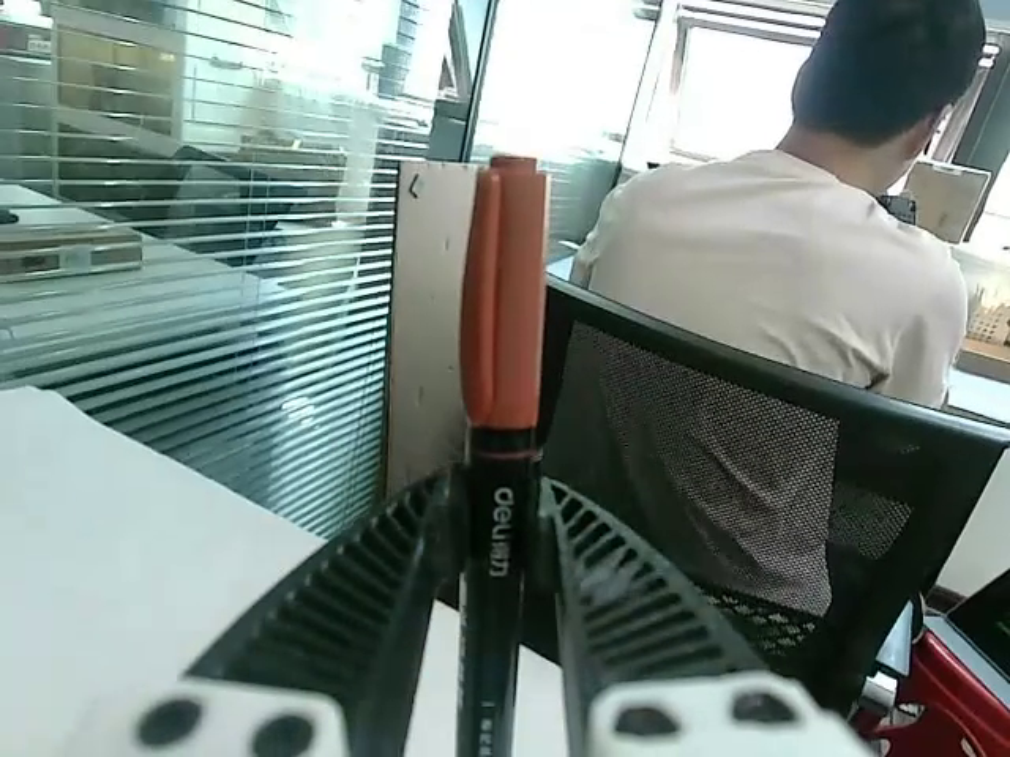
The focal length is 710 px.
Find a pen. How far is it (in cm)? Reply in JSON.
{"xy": [502, 279], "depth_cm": 12.1}
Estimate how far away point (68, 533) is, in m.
0.538
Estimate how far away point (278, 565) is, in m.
0.550
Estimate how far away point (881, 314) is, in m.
0.734
